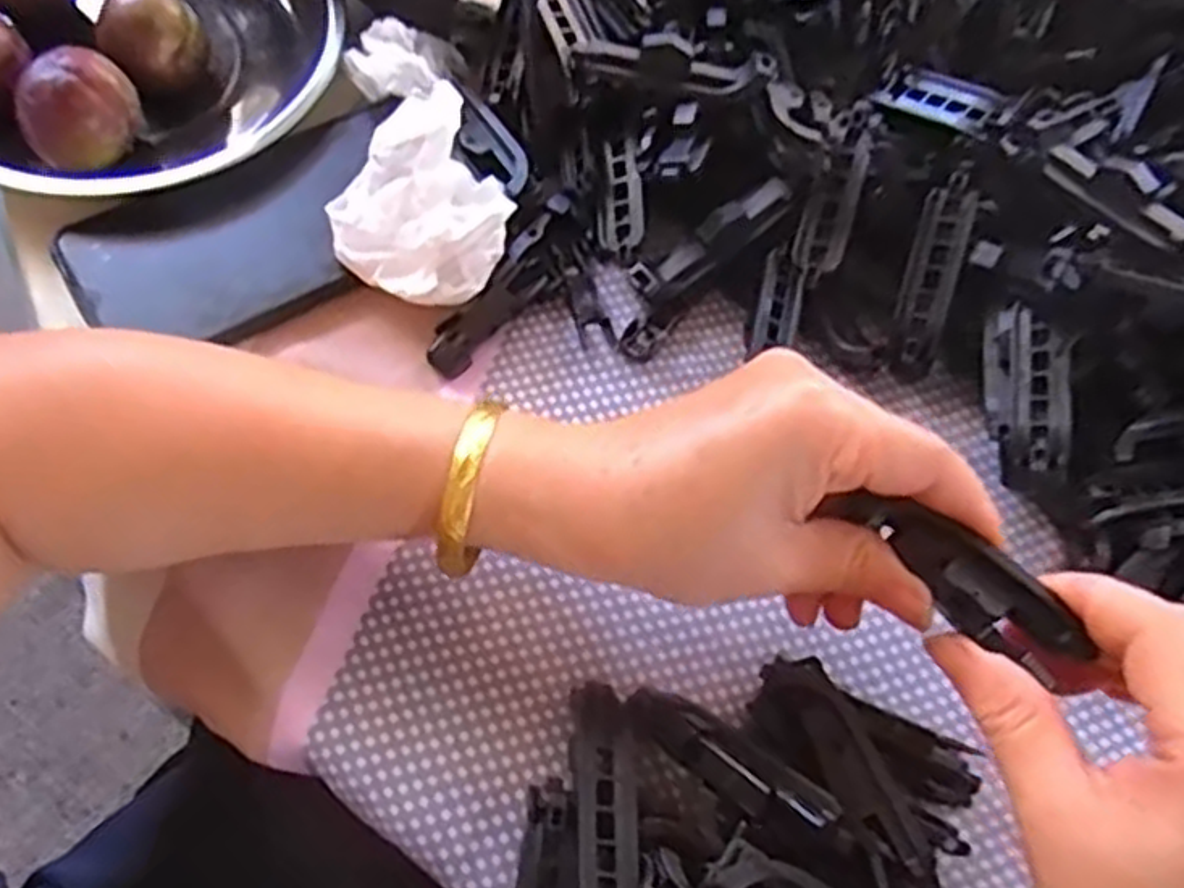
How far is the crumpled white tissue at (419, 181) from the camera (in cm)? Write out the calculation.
Opposite edges: (443, 42), (410, 304)
True size ≈ 10.4 cm
Size in pixels = √((443 - 410)² + (304 - 42)²) = 264 px
Focal length ≈ 960 px
Distance = focal length × true size / size in pixels = 960 × 10.4 / 264 = 37.8 cm
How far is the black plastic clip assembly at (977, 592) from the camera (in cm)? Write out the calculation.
Opposite edges: (855, 490), (1098, 685)
True size ≈ 8.6 cm
Size in pixels = √((1098 - 855)² + (685 - 490)²) = 312 px
Distance = focal length × true size / size in pixels = 960 × 8.6 / 312 = 26.5 cm
